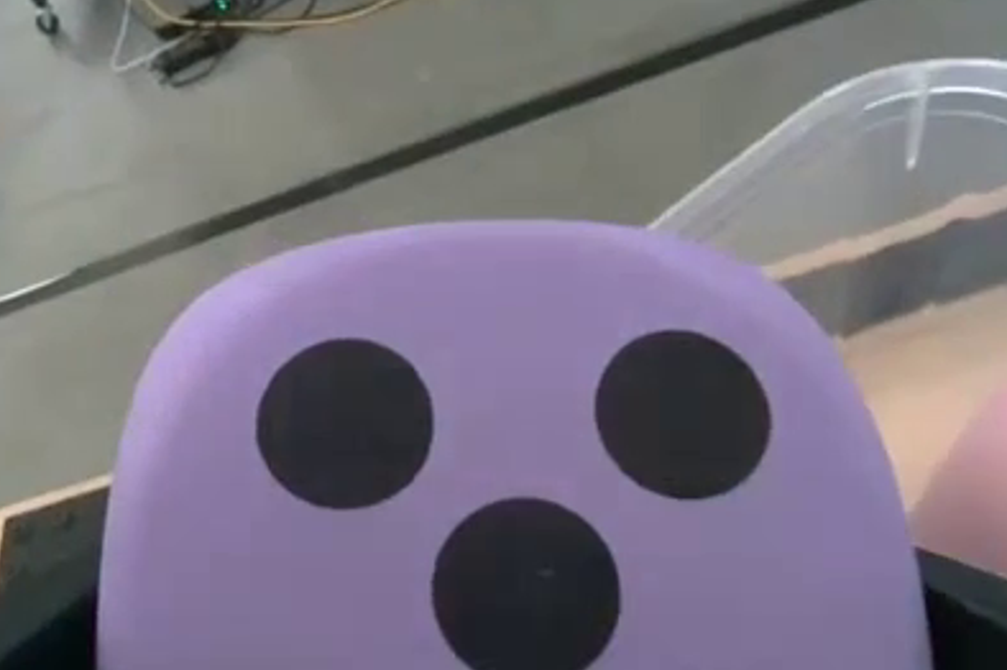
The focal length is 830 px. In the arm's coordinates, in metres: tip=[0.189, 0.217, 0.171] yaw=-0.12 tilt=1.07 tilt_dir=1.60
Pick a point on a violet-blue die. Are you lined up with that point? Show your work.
Violet-blue die: at (515, 553)
Spot straight below the gripper: (495, 551)
Gap right in the image ≈ 0.007 m
Gap up in the image ≈ -0.018 m
Image right, in the arm's axes = (cos(yaw), sin(yaw)) = (cos(-0.12), sin(-0.12)) = (0.993, -0.120)
Image up, in the arm's axes = (-sin(yaw), cos(yaw)) = (0.120, 0.993)
Move = gap right · image right + gap up · image up = 0.007 · (0.993, -0.120) + (-0.018) · (0.120, 0.993) = (0.005, -0.019) m
Target = tip + move = (0.189, 0.217) + (0.005, -0.019) = (0.194, 0.198) m
Distance to move = √(0.005² + (-0.019)²) = 0.01965 m
Lined up (within 0.02 m)? 0.01965 < 0.02, so yes
